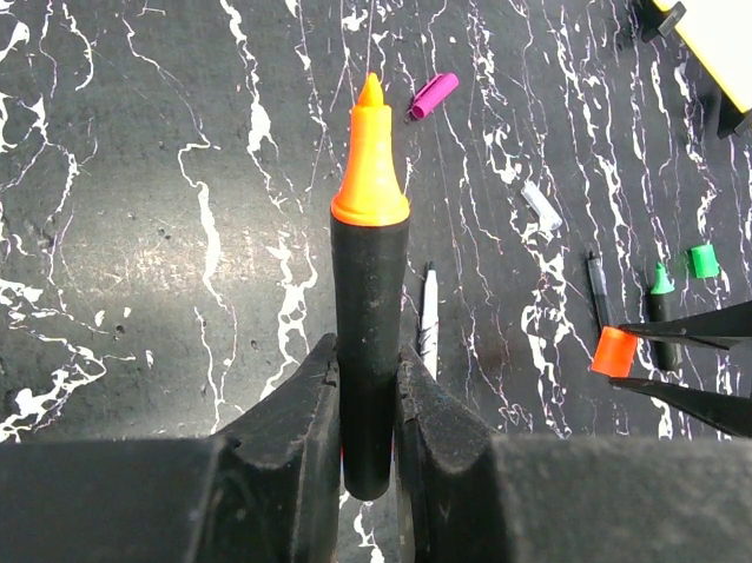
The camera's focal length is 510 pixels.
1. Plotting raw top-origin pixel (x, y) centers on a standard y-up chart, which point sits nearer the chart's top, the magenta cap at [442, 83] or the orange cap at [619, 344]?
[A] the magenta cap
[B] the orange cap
[B]
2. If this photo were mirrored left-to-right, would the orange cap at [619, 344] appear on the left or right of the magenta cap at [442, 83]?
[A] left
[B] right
[A]
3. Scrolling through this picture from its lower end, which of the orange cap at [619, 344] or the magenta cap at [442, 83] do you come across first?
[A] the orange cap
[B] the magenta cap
[A]
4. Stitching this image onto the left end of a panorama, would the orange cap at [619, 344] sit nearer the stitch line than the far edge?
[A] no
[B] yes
[B]
